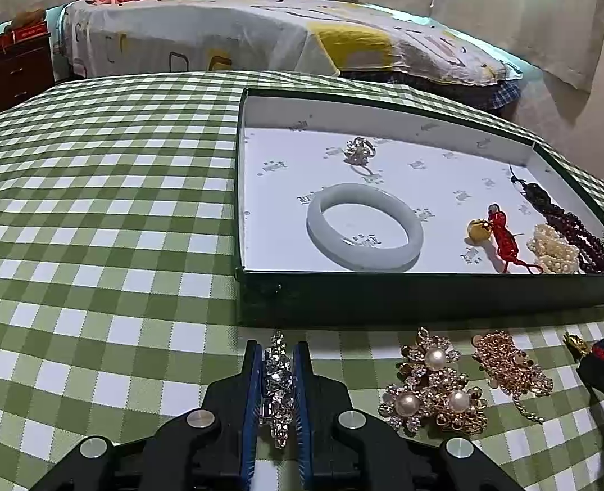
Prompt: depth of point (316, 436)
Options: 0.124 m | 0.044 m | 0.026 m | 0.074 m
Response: 0.074 m

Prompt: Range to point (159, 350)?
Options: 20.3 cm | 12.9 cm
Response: 12.9 cm

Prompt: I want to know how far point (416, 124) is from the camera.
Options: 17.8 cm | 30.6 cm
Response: 30.6 cm

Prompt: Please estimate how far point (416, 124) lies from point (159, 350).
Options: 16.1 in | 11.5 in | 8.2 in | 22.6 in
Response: 11.5 in

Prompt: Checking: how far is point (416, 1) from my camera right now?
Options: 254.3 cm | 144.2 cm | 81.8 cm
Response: 144.2 cm

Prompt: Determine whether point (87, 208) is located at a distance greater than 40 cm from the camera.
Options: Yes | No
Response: No

